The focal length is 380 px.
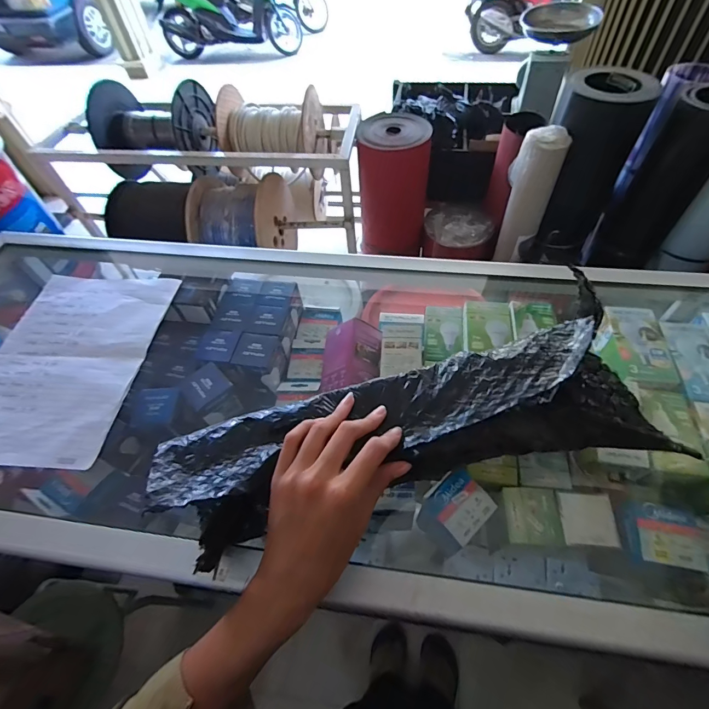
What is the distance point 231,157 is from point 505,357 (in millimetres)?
1169

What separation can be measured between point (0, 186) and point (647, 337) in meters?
1.28

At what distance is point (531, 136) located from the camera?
38.99 inches

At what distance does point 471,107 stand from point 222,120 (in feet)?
3.11

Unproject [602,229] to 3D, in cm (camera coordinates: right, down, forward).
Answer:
(95.1, -47.9, 137.3)

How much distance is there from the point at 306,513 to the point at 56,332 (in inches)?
16.69

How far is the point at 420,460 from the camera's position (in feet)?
0.96

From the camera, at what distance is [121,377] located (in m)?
0.43

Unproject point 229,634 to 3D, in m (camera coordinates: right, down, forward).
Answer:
(-0.081, 0.183, 0.261)

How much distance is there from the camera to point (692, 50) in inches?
64.80

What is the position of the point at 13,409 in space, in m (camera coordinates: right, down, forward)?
(-0.362, 0.057, 0.420)

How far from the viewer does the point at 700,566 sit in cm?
38.1

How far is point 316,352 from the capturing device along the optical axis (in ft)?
1.89

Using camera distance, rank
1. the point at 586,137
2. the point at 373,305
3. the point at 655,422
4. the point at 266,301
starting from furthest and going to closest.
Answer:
the point at 586,137
the point at 373,305
the point at 266,301
the point at 655,422

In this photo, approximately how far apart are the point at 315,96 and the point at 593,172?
0.89 metres

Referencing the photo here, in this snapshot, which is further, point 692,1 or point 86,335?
point 692,1

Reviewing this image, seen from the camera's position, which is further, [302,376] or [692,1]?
[692,1]

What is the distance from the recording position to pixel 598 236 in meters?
1.40

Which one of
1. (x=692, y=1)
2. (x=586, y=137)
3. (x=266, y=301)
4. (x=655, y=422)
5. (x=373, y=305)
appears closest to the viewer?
(x=655, y=422)

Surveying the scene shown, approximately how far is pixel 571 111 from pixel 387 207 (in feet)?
2.01

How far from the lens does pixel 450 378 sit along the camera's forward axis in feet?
1.05

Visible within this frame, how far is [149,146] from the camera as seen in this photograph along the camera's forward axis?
51.80 inches

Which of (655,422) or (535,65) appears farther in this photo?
(535,65)
